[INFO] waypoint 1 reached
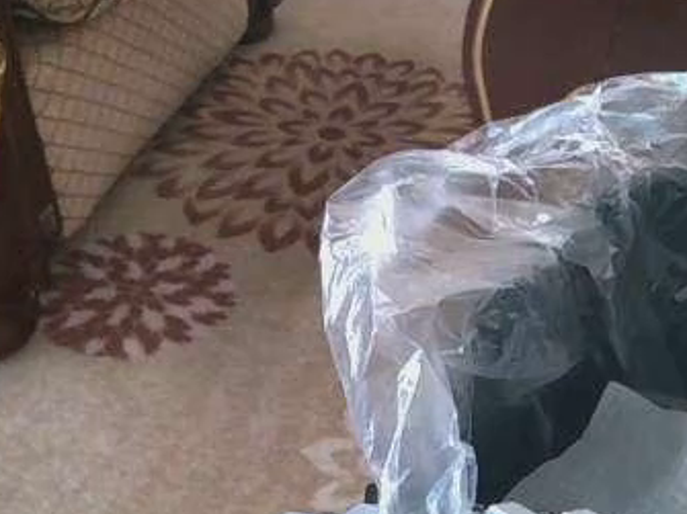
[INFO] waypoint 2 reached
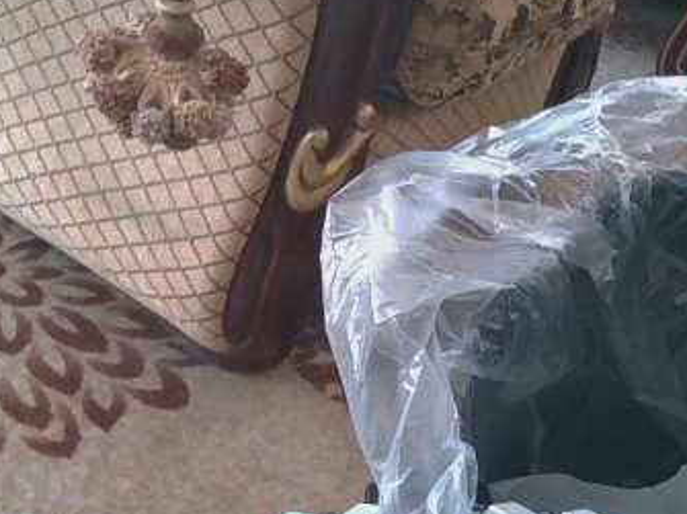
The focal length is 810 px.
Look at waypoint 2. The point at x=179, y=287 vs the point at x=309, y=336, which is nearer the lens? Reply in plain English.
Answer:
The nearer one is the point at x=179, y=287.
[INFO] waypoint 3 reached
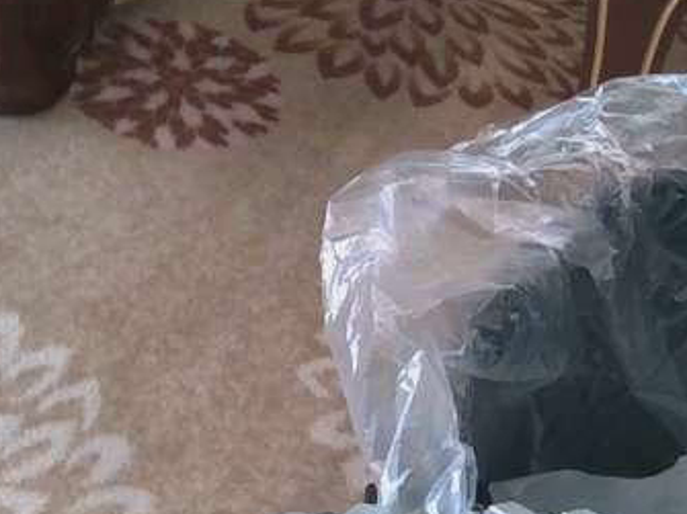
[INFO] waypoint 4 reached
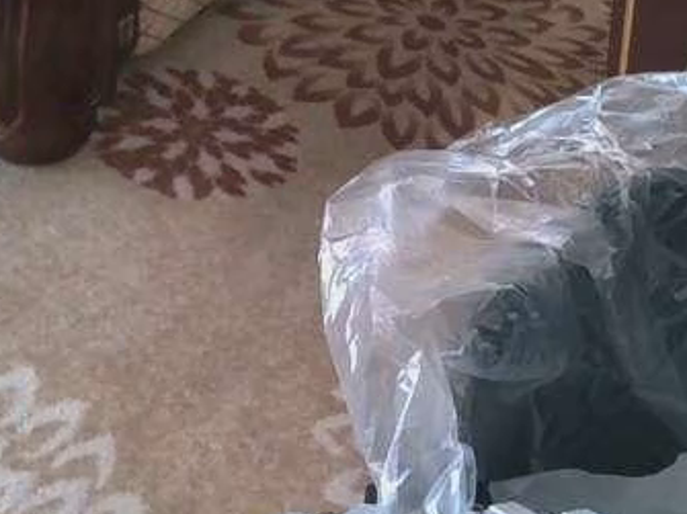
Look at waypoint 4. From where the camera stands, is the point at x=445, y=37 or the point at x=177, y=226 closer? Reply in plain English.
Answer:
The point at x=177, y=226 is nearer the lens.
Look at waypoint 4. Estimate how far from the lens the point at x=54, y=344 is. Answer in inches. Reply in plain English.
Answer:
Roughly 25.9 inches.
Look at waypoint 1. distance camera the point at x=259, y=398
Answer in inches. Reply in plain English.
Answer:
31.7 inches from the camera.
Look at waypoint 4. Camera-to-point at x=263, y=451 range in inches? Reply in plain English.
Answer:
Roughly 24.7 inches.
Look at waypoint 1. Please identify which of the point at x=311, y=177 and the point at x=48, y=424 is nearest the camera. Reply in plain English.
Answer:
Should be the point at x=48, y=424.
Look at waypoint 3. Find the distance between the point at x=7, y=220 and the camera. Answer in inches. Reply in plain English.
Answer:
I'd say 27.8 inches.
